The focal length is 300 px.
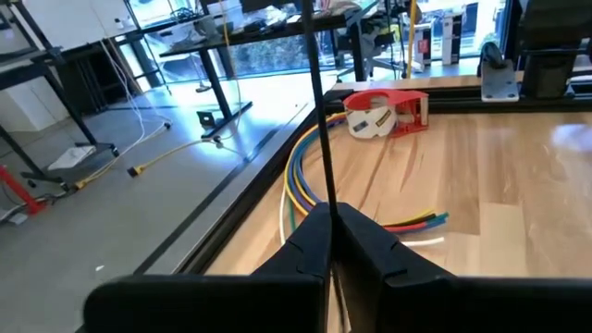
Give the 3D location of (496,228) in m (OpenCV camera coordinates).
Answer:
(0.202, 0.060, 0.302)

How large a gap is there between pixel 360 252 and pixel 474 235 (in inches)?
11.34

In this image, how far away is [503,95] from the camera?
0.471m

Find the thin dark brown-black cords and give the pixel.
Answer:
(317, 110)

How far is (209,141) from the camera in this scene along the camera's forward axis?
2.741 m

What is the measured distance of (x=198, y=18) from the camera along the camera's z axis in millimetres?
2481

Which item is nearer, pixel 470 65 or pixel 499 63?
pixel 499 63

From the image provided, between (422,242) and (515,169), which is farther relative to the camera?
(515,169)

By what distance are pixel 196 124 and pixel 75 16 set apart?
178.9cm

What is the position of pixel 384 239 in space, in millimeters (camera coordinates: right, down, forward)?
(21, 17, 74)

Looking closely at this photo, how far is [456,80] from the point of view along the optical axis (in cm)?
59.1

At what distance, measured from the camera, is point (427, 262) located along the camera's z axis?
0.063 metres

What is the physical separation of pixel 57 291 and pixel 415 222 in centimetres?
194.6

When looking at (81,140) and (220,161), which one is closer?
(220,161)

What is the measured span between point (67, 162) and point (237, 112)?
1.613 metres

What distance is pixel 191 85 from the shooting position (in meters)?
4.372

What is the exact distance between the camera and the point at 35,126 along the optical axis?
356.6 cm

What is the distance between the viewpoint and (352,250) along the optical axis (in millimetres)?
75
